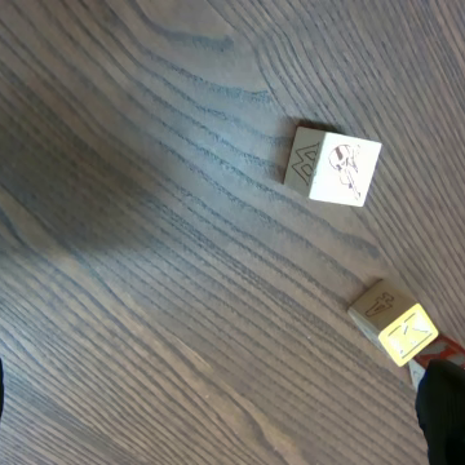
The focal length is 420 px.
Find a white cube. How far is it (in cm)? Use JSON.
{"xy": [331, 167], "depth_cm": 18.7}
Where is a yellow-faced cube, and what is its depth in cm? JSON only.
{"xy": [389, 315], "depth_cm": 22.8}
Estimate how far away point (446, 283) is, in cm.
26.5
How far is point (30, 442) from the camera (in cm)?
23.3
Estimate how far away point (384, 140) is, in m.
0.22
